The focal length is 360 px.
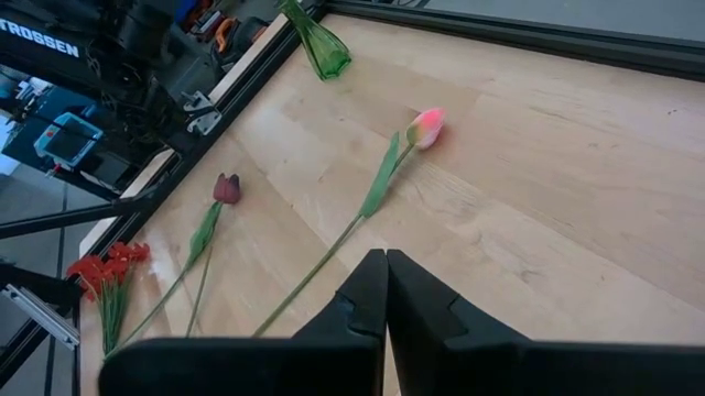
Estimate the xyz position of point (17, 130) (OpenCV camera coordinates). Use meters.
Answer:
(-1.959, -0.408, 2.051)

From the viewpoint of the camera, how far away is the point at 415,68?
463 millimetres

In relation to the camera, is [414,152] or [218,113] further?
[218,113]

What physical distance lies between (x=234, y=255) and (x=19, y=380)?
0.535m

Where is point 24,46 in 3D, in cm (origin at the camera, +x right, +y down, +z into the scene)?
(-44.4, -20.7, 47.6)

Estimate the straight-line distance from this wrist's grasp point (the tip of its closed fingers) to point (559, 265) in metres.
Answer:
0.215

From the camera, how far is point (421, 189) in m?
0.367

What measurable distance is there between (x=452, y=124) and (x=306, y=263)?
22.2 cm

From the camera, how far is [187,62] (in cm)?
260.3

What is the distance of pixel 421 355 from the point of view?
0.068 m

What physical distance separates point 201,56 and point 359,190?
2.531 metres

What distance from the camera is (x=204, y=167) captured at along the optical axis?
649 millimetres

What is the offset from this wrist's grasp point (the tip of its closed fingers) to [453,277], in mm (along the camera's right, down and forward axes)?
(75, 48, 196)

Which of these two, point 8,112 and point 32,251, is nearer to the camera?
point 8,112

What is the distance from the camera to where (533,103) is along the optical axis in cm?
34.3

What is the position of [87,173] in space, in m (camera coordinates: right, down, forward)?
(-1.834, -0.187, 2.427)

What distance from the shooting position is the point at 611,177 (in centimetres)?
27.5

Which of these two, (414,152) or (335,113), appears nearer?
(414,152)

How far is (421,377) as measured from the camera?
6.8 centimetres

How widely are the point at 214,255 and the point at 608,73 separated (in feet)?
1.658

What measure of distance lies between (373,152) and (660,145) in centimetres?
26.5

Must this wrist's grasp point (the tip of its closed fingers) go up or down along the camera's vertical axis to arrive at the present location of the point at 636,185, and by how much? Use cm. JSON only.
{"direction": "up", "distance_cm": 3.0}

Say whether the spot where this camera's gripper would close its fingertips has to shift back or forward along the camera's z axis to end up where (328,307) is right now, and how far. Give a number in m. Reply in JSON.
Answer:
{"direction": "back", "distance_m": 0.041}

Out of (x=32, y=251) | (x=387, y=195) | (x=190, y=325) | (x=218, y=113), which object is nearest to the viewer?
(x=387, y=195)

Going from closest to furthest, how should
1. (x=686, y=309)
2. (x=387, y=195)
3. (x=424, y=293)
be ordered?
(x=424, y=293), (x=686, y=309), (x=387, y=195)

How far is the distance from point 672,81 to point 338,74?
0.401m

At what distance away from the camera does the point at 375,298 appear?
2.81 inches
